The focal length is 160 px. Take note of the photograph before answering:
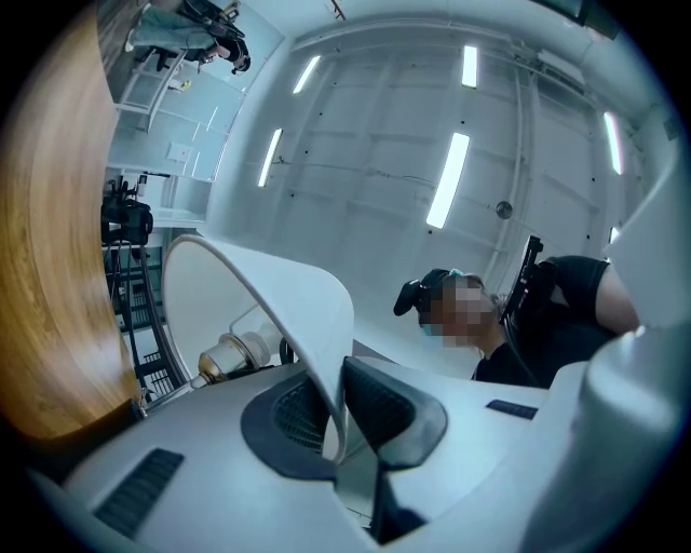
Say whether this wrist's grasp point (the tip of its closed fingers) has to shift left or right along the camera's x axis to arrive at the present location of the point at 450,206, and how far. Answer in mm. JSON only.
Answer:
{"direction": "right", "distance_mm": 1079}

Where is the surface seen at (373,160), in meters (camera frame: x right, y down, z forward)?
(0.509, -2.081, 2.530)

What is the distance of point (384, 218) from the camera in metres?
2.565

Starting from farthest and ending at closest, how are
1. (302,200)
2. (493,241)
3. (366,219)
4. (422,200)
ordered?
(302,200), (366,219), (422,200), (493,241)

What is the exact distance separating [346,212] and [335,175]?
81.0cm

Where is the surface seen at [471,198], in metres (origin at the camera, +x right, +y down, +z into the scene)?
(1.849, -1.147, 1.890)

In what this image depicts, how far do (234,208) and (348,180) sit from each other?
9.463 ft

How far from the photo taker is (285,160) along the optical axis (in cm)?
310.9

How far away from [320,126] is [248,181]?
2.088 m

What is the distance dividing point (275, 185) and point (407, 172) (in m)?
2.784

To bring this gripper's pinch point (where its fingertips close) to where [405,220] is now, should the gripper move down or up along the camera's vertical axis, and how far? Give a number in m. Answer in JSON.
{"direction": "up", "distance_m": 0.939}

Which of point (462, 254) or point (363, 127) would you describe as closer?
point (462, 254)

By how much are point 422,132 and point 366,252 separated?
236.3cm

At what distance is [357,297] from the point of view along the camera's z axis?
8.178 feet

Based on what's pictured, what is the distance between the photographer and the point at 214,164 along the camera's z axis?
256.1 centimetres

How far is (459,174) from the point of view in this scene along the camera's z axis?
1.306m

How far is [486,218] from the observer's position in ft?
5.908

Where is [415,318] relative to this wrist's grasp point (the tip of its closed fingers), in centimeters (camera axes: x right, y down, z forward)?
(107.4, 58.4, 223.4)

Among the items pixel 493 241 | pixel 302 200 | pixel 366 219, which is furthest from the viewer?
pixel 302 200

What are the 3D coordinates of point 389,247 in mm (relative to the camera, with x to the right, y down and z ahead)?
(730, -470, 2586)

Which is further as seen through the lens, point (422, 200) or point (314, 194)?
point (314, 194)

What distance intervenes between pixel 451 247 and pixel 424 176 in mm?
1220

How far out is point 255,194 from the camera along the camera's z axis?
3385 millimetres

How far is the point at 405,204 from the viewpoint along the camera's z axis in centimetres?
239.3

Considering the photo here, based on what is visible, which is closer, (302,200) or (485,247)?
(485,247)

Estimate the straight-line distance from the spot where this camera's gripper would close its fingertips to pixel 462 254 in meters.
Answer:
2.599

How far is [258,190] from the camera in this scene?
3349 millimetres
